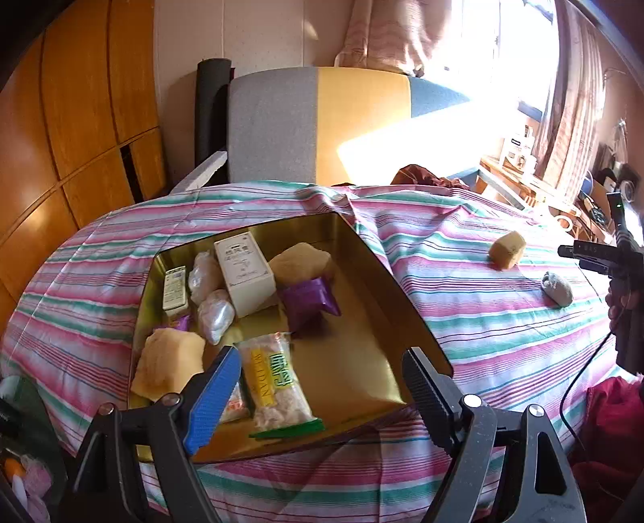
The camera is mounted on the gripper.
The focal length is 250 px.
[request] Check if the gold tin box at pixel (374,273) is closer to camera than point (358,212). Answer yes or no. (Use "N/A" if it's out of view.)
[reply] Yes.
[request] which one closer to camera, the white carton at pixel (244,271) or point (364,267)? (Use "N/A" if it's out of view.)
[reply] Depth-wise, of the white carton at pixel (244,271) and point (364,267), the nearer is the white carton at pixel (244,271).
[request] At which pixel can you see a snack bag, and how far away, in millimeters? (Use "N/A" if it's out of view.)
[reply] (276,382), 192 mm
